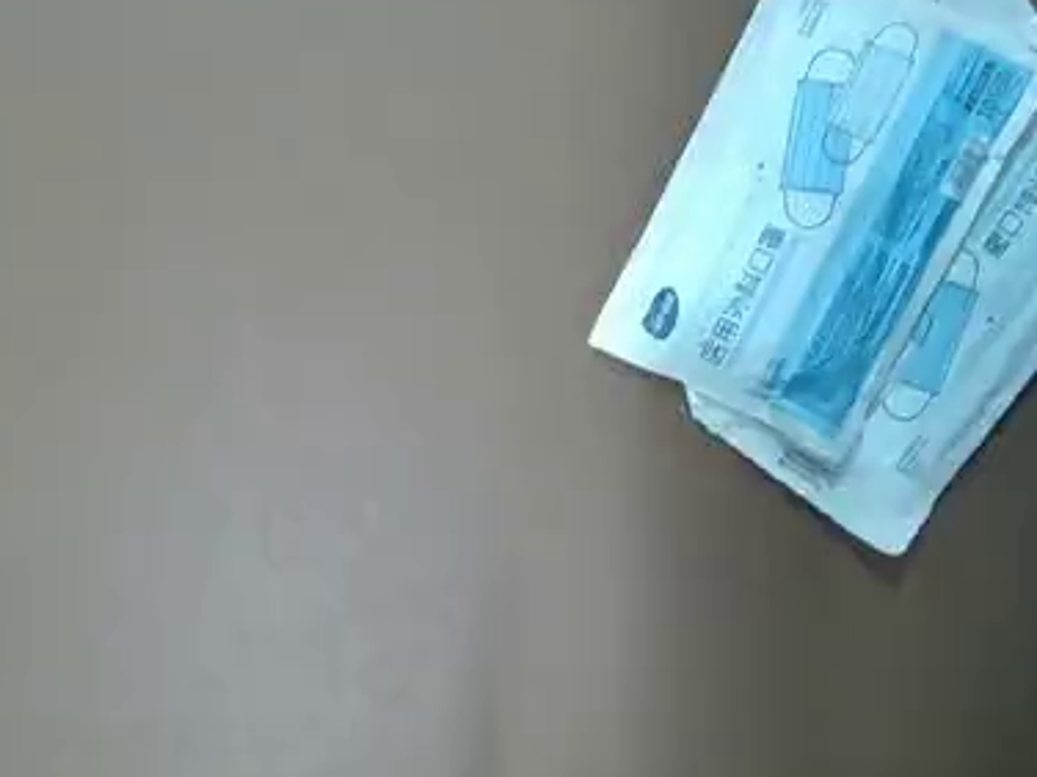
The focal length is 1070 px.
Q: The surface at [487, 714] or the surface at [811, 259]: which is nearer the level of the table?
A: the surface at [487, 714]
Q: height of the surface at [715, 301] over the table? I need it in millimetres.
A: 17 mm
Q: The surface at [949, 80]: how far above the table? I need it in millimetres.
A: 22 mm
